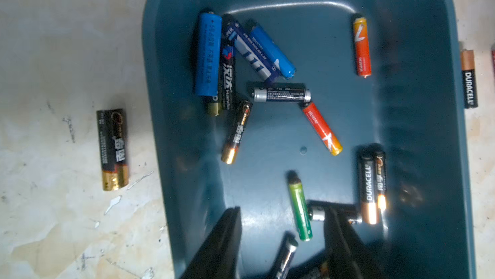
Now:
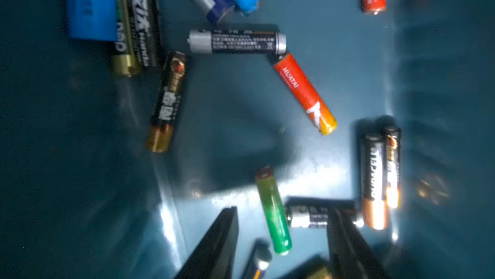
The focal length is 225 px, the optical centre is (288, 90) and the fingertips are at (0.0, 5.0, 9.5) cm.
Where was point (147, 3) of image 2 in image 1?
[232, 73]
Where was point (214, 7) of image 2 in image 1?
[270, 76]
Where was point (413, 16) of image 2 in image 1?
[389, 79]
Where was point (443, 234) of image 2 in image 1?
[419, 230]
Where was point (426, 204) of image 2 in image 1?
[406, 207]
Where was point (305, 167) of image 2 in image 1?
[321, 178]
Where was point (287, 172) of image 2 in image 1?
[310, 181]
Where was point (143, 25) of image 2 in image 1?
[228, 86]
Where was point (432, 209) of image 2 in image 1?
[410, 211]
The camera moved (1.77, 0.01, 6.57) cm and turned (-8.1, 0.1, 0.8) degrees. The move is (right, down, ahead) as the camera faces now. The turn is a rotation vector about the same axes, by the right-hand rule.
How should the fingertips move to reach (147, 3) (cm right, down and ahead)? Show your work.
Match in image 1: (232, 73)
Lens distortion: small
Corrected for the turn = (232, 73) rotated by (8.1, -0.1, -0.8) degrees = (230, 41)
Shift in x = 230 - 147 = 83 px
Pixels from centre = 230 - 288 = -58 px
Depth = (focal length * move right - pixels from centre * move ahead) / shift = (225 * 1.77 - (-58) * 6.57) / 83 = (398.25 - (-381.06)) / 83 = 779.31 / 83 = 9.4 cm
Right of the camera ≈ -5.9 cm
Down from the camera ≈ -3.4 cm
From the fingertips = (right, down, depth) - fingertips = (-5.9, -3.4, 9.4) - (0.0, 5.0, 9.5) = (-5.9, -8.4, -0.1) cm
Would the fingertips close on that exact spot? no
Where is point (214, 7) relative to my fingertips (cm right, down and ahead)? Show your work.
Match in image 1: (270, 76)
Lens distortion: small
Corrected for the turn = (270, 76) rotated by (8.1, -0.1, -0.8) degrees = (269, 44)
Shift in x = 269 - 214 = 55 px
Pixels from centre = 269 - 288 = -19 px
Depth = (focal length * move right - pixels from centre * move ahead) / shift = (225 * 1.77 - (-19) * 6.57) / 55 = (398.25 - (-124.83)) / 55 = 523.08 / 55 = 9.5 cm
Right of the camera ≈ -3.1 cm
Down from the camera ≈ -3.3 cm
From the fingertips = (right, down, depth) - fingertips = (-3.1, -3.3, 9.5) - (0.0, 5.0, 9.5) = (-3.1, -8.3, 0.0) cm
Would the fingertips close on that exact spot? no
